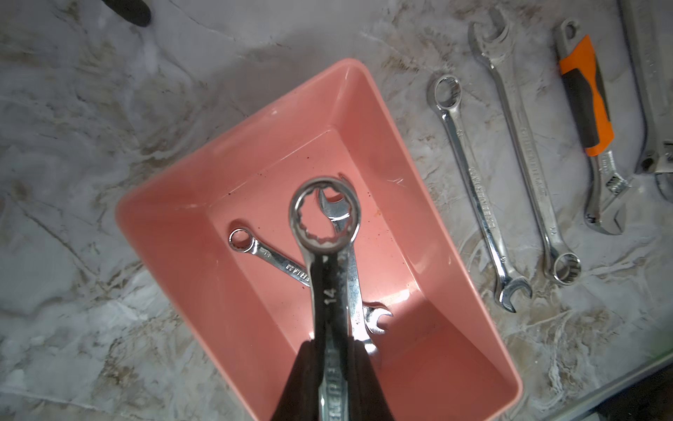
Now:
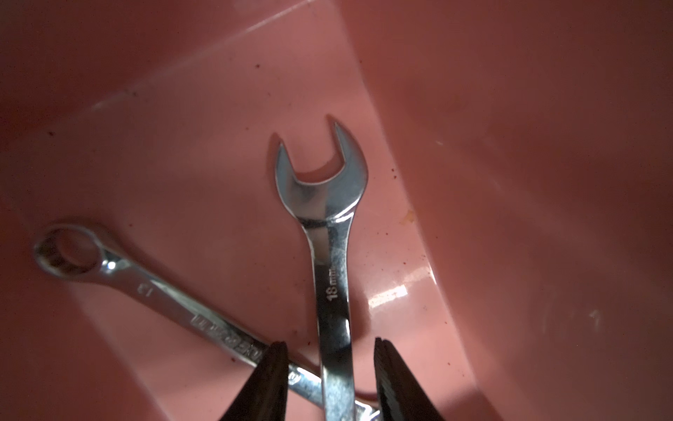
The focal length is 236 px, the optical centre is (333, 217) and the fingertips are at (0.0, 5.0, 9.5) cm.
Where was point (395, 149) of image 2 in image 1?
[368, 184]
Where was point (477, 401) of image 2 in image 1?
[425, 305]
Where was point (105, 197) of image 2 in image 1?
[248, 217]
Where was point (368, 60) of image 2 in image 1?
[353, 152]
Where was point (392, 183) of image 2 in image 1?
[368, 198]
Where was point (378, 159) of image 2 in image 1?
[361, 188]
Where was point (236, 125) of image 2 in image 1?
[300, 181]
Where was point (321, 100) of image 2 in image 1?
[335, 167]
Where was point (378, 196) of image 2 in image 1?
[363, 204]
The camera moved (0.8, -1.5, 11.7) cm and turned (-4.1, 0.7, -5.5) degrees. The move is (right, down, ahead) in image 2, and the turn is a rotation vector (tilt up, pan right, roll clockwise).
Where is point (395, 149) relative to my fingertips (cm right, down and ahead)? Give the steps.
Match in image 1: (368, 184)
Lens distortion: small
Without the rotation = (368, 184) rotated by (4.1, -0.7, 5.5) degrees = (369, 170)
Parallax in x = 369 − 395 = -26 px
Pixels from centre = 369 − 333 = 36 px
Depth = (focal length × move right − pixels from centre × move ahead) / parallax = (236 × 0.8 − 36 × 11.7) / (-26) = (188.8 − 421.2) / (-26) = -232.4 / (-26) = 8.9 cm
Right of the camera ≈ 2.4 cm
Down from the camera ≈ -2.4 cm
From the fingertips = (right, down, depth) − fingertips = (2.4, -2.4, 8.9) − (0.0, 5.0, 9.5) = (2.4, -7.4, -0.6) cm
Would closing now pinch that exact spot? no
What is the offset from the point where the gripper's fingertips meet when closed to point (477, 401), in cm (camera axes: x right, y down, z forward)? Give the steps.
Match in image 1: (425, 305)
Lens distortion: small
Without the rotation = (425, 305) rotated by (4.1, -0.7, 5.5) degrees = (412, 294)
Parallax in y = 294 − 401 = -107 px
Pixels from centre = 294 − 217 = 77 px
Depth = (focal length × move down − pixels from centre × move ahead) / parallax = (236 × (-1.5) − 77 × 11.7) / (-107) = (-354 − 900.9) / (-107) = -1254.9 / (-107) = 11.7 cm
Right of the camera ≈ 7.2 cm
Down from the camera ≈ 8.5 cm
From the fingertips = (right, down, depth) − fingertips = (7.2, 8.5, 11.7) − (0.0, 5.0, 9.5) = (7.2, 3.5, 2.2) cm
Would closing now pinch that exact spot? no
